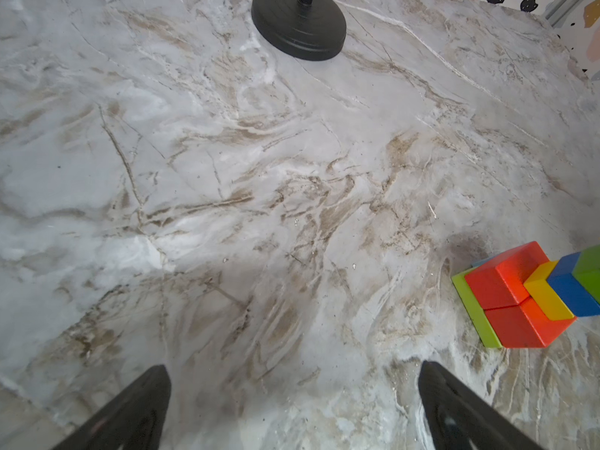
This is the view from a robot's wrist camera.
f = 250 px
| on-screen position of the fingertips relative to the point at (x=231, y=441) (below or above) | above |
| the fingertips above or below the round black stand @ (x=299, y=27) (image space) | below |
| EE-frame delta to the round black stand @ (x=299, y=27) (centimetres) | 1 to the right, 16 up, 29 forward |
